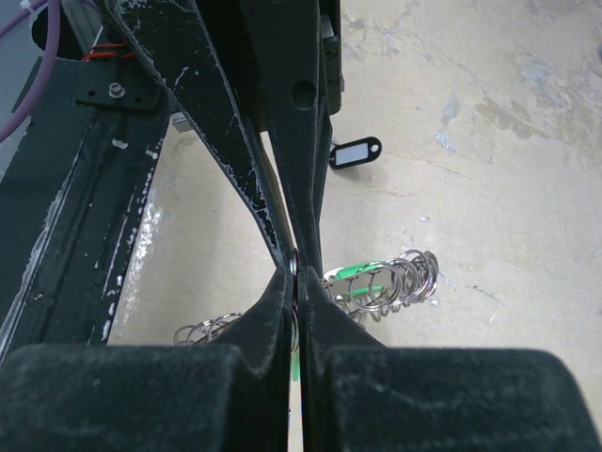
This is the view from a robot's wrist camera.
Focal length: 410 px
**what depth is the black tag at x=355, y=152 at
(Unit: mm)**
It's 339 mm away.

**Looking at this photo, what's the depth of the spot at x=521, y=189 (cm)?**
Roughly 36.0 cm.

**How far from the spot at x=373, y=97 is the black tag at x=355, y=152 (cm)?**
Estimated: 8.4 cm.

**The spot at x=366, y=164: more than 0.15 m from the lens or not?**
Yes.

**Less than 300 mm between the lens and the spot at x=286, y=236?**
Yes.

